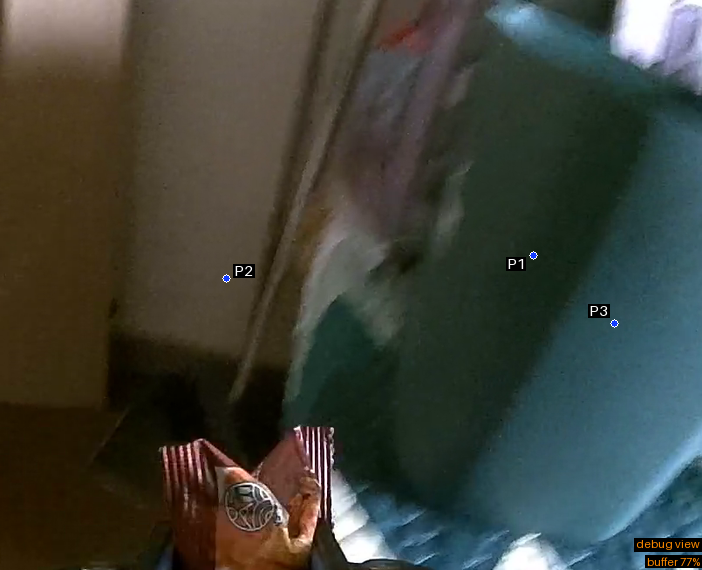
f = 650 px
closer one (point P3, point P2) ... Point P3
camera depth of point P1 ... 30.7 cm
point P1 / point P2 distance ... 63.1 cm
